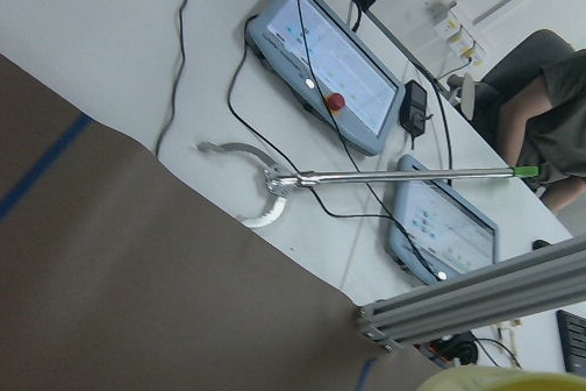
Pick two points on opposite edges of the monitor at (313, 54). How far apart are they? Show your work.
Actual size ~ 28.6 cm
Endpoints: (268, 7), (388, 131)
Size in the image = sqrt((388 - 268)**2 + (131 - 7)**2) = 173 px
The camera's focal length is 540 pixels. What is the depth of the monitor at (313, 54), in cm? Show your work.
Distance from the camera = focal length * actual size / size in the image = 540 * 28.6 / 173 = 89.3 cm
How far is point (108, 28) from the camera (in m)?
0.667
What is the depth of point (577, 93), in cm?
154.9
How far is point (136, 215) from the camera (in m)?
0.490
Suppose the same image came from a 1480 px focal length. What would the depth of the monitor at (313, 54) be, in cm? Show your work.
Distance from the camera = focal length * actual size / size in the image = 1480 * 28.6 / 173 = 244.7 cm
